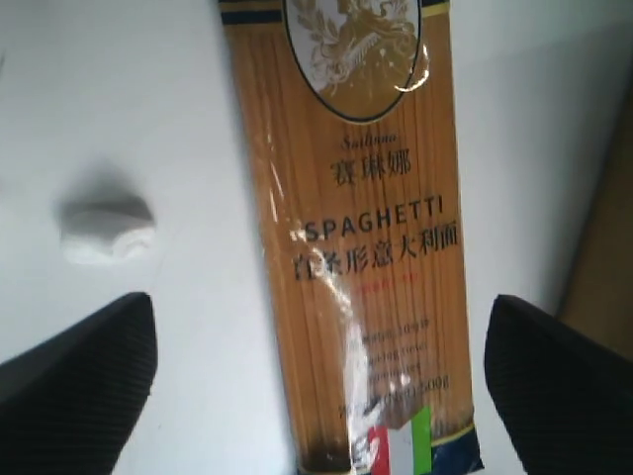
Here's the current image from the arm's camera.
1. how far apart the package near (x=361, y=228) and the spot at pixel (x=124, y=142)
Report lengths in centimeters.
9.8 centimeters
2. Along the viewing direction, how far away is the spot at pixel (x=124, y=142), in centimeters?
18.2 centimeters
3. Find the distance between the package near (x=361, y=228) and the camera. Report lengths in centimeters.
20.1 centimeters
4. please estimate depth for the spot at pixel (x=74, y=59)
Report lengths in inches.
6.8 inches
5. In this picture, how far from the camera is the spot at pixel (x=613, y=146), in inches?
9.6 inches
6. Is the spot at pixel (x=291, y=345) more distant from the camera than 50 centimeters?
no
